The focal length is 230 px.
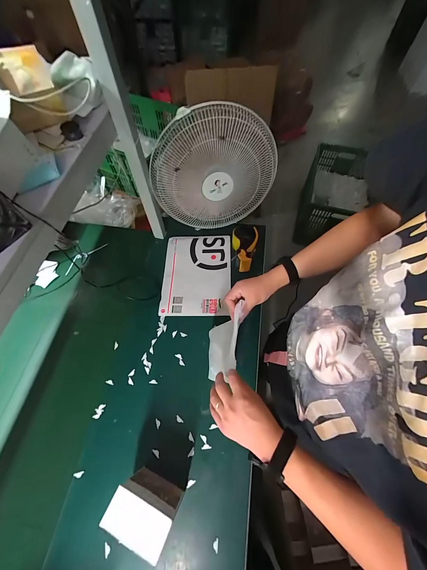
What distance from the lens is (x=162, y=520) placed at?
430 mm

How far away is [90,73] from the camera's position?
1.598ft

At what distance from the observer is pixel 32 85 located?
420 millimetres

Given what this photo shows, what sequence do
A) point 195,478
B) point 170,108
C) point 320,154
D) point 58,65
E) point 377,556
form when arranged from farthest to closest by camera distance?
point 320,154
point 170,108
point 195,478
point 58,65
point 377,556

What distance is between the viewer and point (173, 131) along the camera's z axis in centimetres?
62.8

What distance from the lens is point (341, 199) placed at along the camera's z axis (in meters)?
1.699

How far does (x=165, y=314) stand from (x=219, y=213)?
401 mm

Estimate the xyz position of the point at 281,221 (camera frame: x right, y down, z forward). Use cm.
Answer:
(58.0, -53.7, 198.2)

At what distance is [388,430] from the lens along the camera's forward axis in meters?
0.245

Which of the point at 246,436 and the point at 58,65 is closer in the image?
the point at 246,436

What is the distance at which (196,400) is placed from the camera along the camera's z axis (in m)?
0.668

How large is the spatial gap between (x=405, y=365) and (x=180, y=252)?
0.740 m

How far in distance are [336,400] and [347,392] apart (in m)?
0.027

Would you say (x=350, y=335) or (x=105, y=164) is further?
(x=105, y=164)

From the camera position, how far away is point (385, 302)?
10.27 inches

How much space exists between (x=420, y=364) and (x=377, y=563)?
0.271 meters

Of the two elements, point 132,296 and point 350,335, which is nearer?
point 350,335

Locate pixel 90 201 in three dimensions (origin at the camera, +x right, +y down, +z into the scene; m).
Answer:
(-0.554, -0.375, 1.050)

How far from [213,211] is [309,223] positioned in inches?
43.95

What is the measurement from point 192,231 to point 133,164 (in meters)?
0.320

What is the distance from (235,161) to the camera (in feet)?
2.233

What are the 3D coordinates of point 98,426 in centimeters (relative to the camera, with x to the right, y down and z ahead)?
(-31.5, 38.6, 63.8)

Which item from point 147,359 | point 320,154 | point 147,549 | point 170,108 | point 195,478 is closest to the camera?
point 147,549
